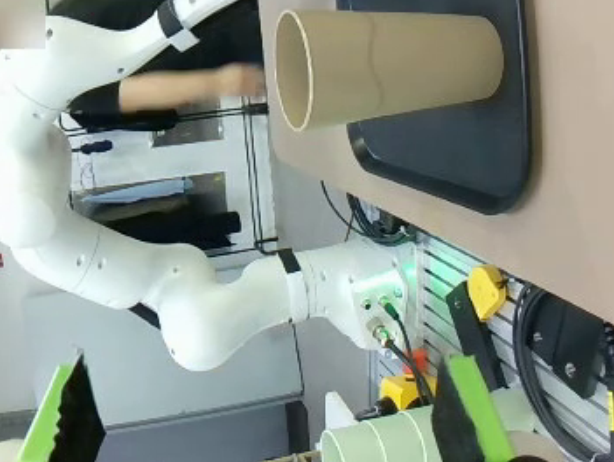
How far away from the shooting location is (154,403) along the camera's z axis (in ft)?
14.432

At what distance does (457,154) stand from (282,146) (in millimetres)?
583

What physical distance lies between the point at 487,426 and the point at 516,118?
379 millimetres

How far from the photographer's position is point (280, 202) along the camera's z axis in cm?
420.4

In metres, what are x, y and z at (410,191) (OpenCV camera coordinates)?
(0.107, -0.040, 0.649)

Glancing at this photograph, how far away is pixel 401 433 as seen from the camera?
2.222ft

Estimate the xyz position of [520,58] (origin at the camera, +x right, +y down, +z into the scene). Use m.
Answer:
(0.153, -0.120, 0.422)

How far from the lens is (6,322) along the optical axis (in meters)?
4.077

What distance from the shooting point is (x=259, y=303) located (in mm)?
949

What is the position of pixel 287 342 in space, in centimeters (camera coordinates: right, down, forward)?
(-13.3, 80.6, 455.9)

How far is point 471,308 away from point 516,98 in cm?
42.8

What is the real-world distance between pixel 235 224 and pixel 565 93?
12.444 feet

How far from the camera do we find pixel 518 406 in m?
0.721

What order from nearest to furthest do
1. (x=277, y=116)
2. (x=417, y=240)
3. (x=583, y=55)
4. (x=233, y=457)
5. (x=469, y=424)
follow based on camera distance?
(x=469, y=424), (x=583, y=55), (x=417, y=240), (x=277, y=116), (x=233, y=457)

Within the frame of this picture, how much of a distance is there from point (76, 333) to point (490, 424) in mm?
4436

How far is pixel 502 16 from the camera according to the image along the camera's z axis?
43.7cm

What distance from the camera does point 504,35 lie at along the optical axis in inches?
17.37

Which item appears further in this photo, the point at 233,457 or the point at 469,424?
the point at 233,457

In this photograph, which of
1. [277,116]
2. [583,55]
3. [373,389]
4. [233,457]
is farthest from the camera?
[233,457]

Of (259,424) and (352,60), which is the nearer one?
(352,60)

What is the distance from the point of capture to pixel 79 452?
12.0 cm

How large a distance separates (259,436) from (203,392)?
0.726 m

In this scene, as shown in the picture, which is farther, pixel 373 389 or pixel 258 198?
pixel 258 198
